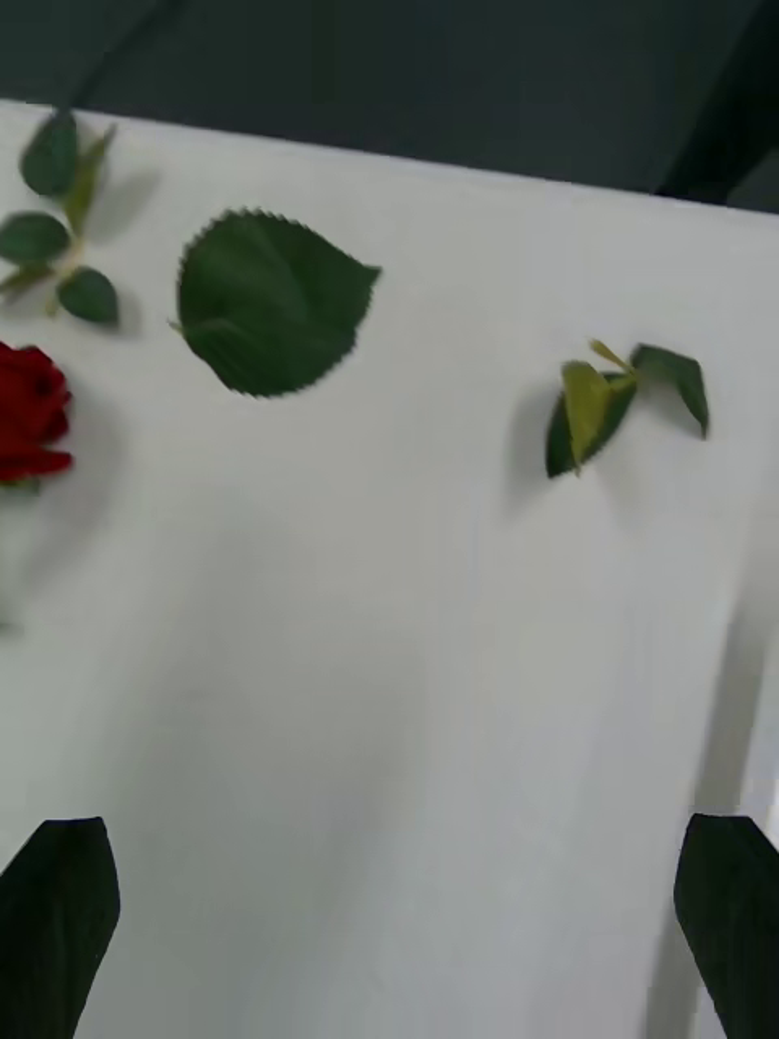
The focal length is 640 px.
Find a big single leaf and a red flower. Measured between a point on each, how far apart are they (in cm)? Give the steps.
Big single leaf: pixel (270, 301), depth: about 31.2 cm
Red flower: pixel (26, 414), depth: about 30.5 cm
Gap in the image plane: about 12.9 cm
Depth gap = 31.2 - 30.5 = 0.7 cm
Distance = sqrt(gap in the image plane^2 + depth gap^2) = sqrt(12.9^2 + 0.7^2) = 12.9 cm
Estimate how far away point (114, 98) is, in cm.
132.1
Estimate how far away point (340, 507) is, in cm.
31.3
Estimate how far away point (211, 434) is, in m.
0.331
